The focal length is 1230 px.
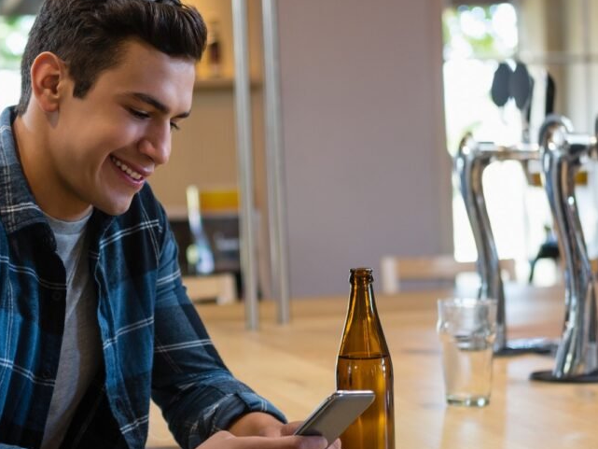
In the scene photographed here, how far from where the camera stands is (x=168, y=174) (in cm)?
505

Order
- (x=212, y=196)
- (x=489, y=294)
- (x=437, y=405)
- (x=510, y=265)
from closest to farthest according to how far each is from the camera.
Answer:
1. (x=437, y=405)
2. (x=489, y=294)
3. (x=510, y=265)
4. (x=212, y=196)

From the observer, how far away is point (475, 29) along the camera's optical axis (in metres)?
5.63

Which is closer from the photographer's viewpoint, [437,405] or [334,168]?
[437,405]

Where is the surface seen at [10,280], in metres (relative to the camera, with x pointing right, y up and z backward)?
(-0.30, -0.06, -1.26)

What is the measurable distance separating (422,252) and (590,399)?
3858 millimetres

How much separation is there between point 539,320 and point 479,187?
0.66 m

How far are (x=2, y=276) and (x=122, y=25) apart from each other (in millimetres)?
285

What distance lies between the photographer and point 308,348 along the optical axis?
2153 mm

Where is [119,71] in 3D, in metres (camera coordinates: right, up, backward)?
(-0.19, 0.16, -1.27)

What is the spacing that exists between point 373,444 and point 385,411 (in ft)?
0.12

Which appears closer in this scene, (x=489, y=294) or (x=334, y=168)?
(x=489, y=294)

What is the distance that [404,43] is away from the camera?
5471mm

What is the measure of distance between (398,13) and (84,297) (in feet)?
13.9

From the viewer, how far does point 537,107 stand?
5.68 meters

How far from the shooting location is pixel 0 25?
5.08 m

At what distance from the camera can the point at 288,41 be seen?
5338 mm

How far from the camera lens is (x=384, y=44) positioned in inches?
214

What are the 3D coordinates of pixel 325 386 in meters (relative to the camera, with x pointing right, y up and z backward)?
(0.04, -0.23, -1.73)

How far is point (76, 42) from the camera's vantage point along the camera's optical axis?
1276 millimetres

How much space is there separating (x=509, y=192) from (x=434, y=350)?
3.70 m

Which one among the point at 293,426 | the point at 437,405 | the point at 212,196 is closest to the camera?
the point at 293,426
